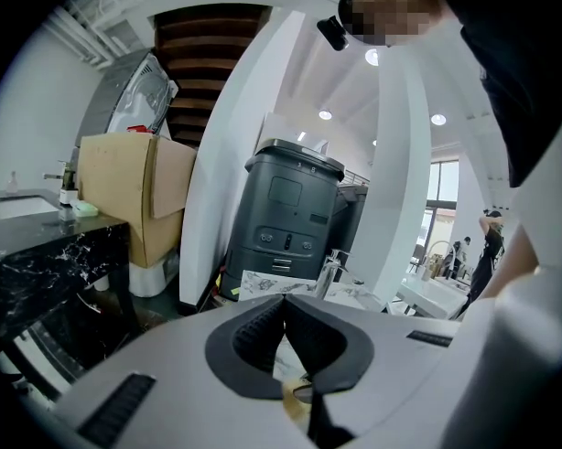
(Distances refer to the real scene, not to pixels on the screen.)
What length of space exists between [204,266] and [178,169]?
1.709 ft

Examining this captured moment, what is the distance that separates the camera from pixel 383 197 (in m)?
0.555

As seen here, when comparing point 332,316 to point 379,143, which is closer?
point 332,316

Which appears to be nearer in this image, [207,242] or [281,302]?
[281,302]

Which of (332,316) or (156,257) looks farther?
(156,257)

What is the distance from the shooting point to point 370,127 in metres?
4.080

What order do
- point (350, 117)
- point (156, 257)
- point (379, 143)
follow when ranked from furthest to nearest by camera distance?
point (350, 117) → point (379, 143) → point (156, 257)

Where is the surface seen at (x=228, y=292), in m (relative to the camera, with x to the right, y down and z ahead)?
(-0.303, 0.389, 0.720)

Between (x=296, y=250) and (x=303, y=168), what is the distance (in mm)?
429

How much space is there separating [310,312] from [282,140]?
677 mm

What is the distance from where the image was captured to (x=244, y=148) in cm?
102.0

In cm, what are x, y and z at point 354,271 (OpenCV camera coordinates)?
(38.0, 24.1, 64.4)

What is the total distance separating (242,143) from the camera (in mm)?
880

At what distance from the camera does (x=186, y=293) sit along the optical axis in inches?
23.32

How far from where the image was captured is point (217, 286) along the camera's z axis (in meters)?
0.751

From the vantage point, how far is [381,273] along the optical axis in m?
0.485

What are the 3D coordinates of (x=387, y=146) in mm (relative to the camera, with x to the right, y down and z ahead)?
(544, -402, 551)

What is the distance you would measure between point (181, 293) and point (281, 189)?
2.451 feet

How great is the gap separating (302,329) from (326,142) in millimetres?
5805

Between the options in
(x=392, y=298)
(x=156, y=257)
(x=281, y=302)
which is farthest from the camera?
(x=392, y=298)

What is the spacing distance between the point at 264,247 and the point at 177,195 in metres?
0.456

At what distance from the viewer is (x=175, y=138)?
169.6 centimetres

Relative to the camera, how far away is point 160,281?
68.5cm
